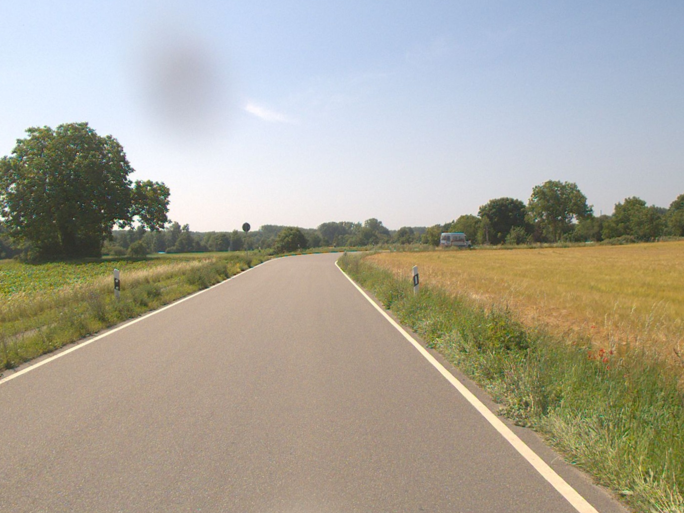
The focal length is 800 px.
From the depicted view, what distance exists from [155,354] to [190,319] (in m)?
5.65

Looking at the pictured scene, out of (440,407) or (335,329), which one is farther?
(335,329)

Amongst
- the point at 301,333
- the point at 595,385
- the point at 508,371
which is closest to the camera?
the point at 595,385

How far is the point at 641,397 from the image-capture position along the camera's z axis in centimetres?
613

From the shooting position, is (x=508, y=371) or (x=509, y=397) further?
(x=508, y=371)

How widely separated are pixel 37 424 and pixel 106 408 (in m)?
0.89

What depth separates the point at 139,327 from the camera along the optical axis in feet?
51.4

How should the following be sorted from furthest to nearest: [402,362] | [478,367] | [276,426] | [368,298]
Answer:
1. [368,298]
2. [402,362]
3. [478,367]
4. [276,426]

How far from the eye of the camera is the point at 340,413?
745 centimetres

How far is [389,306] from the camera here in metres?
20.2

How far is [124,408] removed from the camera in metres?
7.81

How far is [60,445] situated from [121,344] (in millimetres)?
6611

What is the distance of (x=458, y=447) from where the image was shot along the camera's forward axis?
20.6 ft

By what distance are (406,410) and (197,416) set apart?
1.96 metres

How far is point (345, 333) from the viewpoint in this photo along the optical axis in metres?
14.2

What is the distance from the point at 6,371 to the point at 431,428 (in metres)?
6.18

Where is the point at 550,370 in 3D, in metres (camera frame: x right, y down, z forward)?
(1.97, 1.03, 7.63)

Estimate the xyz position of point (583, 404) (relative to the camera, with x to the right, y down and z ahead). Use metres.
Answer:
(2.01, 1.17, 6.72)

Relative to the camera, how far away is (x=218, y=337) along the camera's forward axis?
1353 centimetres

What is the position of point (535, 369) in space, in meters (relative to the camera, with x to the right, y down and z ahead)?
(1.96, 1.10, 8.18)

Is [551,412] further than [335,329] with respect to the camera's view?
No

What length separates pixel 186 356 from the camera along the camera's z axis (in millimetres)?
11334

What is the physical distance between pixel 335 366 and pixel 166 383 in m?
2.28
